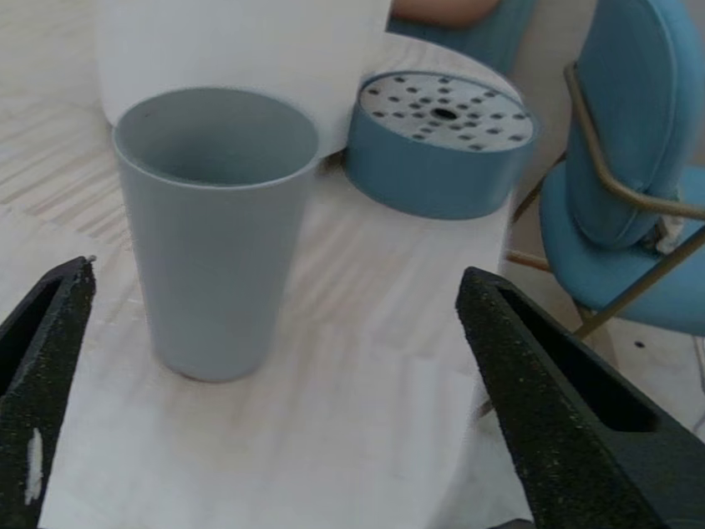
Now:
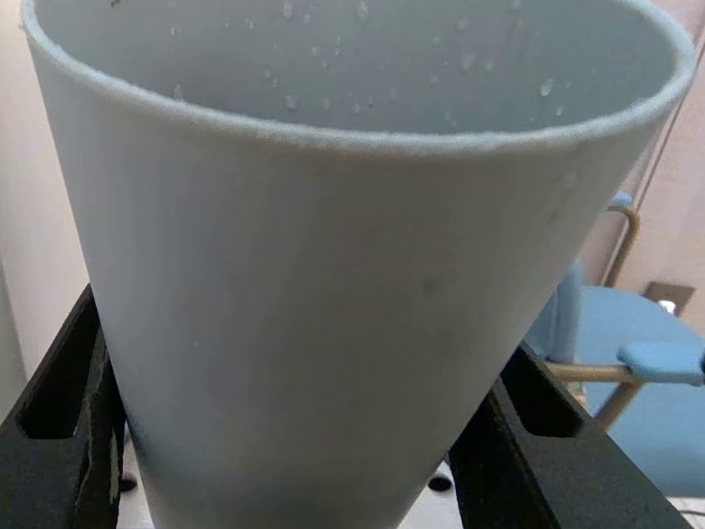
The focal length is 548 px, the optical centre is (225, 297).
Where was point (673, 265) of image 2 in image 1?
out of view
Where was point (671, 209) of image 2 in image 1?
out of view
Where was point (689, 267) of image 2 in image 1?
out of view
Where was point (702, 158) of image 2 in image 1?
out of view
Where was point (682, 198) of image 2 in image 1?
out of view
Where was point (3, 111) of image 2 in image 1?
out of view
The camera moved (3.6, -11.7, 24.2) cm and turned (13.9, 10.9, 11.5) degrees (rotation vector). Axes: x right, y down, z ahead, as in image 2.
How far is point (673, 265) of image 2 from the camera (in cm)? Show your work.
In image 1: out of view, so can't triangulate
Depth ≈ 118.5 cm
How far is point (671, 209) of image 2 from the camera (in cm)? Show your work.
In image 1: out of view, so can't triangulate
Depth ≈ 113.0 cm
